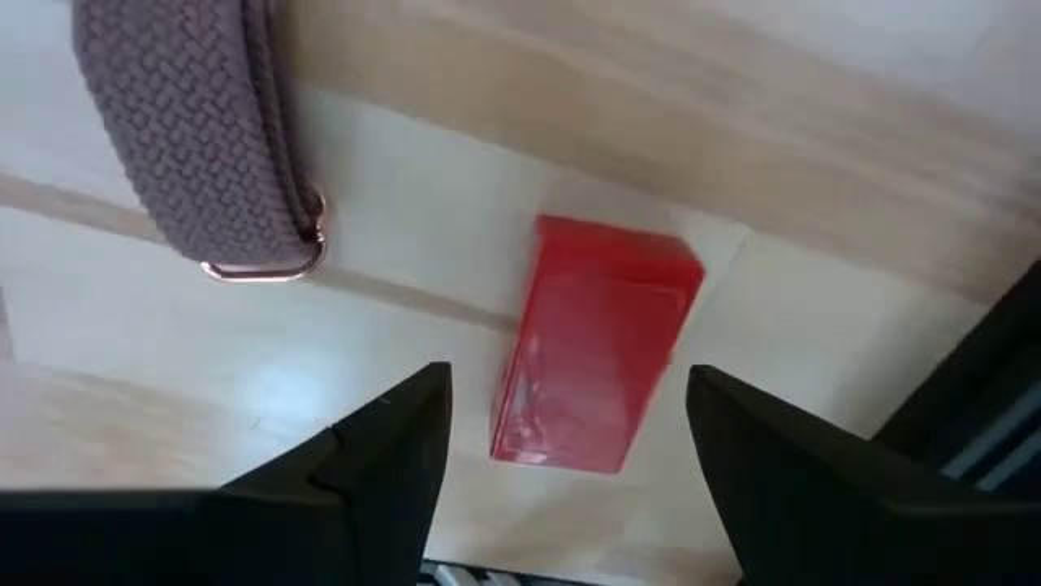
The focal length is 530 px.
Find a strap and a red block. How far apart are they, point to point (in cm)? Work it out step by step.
Strap: at (179, 64), depth ≈ 7.7 cm
Red block: at (615, 277), depth ≈ 10.7 cm
Gap in the image plane ≈ 7.6 cm
Depth gap = 10.7 - 7.7 = 3.0 cm
Straight-line distance = √(gap in the image plane² + depth gap²) = √(7.6² + 3.0²) = 8.2 cm
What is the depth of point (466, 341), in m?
0.13
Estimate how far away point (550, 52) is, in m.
0.10
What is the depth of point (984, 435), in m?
0.14
